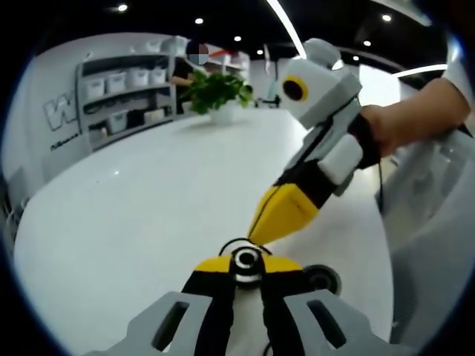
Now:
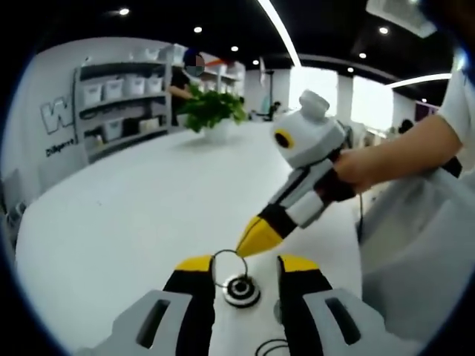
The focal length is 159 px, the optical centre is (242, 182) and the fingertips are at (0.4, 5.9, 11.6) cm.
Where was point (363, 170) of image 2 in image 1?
[389, 124]
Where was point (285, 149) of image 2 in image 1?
[298, 103]
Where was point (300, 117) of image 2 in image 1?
[312, 62]
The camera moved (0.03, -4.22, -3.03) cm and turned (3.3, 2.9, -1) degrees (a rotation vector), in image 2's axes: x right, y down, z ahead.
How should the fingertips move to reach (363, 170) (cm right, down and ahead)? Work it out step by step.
In image 1: (389, 124)
Lens distortion: too large to triangulate
Estimated depth: about 14.8 cm
Right of the camera: about 14.3 cm
Down from the camera: about -1.4 cm
From the fingertips = (right, down, depth) - fingertips = (14.3, -1.4, 14.8) - (0.4, 5.9, 11.6) = (13.9, -7.3, 3.2) cm
Between the fingers? no
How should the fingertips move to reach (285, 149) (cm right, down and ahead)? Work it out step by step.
In image 1: (298, 103)
Lens distortion: too large to triangulate
Estimated depth: about 18.2 cm
Right of the camera: about 5.1 cm
Down from the camera: about -4.0 cm
From the fingertips = (right, down, depth) - fingertips = (5.1, -4.0, 18.2) - (0.4, 5.9, 11.6) = (4.7, -9.9, 6.6) cm
Between the fingers? no
